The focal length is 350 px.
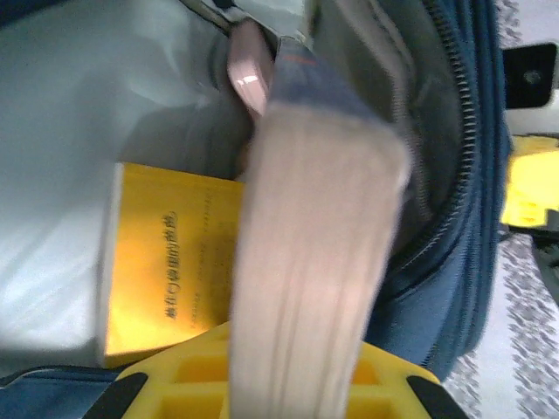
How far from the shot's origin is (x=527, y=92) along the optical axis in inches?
9.22

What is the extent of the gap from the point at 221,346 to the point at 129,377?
0.064 ft

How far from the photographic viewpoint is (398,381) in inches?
2.41

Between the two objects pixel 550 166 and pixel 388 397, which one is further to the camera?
pixel 550 166

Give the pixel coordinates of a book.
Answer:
(306, 262)

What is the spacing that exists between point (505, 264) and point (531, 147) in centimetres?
57.5

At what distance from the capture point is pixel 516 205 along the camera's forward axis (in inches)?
7.67

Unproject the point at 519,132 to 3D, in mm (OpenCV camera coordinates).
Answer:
(177, -58, 245)

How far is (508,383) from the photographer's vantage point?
2.168ft

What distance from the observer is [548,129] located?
9.31 inches

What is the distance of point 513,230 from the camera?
0.22 m

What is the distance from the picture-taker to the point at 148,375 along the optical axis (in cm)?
6.3

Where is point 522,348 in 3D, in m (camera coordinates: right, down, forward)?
(0.476, 0.261, 0.650)

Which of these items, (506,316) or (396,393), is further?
(506,316)

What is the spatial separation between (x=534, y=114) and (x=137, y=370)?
0.29m

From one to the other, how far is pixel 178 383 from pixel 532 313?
786 mm

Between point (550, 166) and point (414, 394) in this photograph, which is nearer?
point (414, 394)

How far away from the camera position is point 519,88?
23.7cm
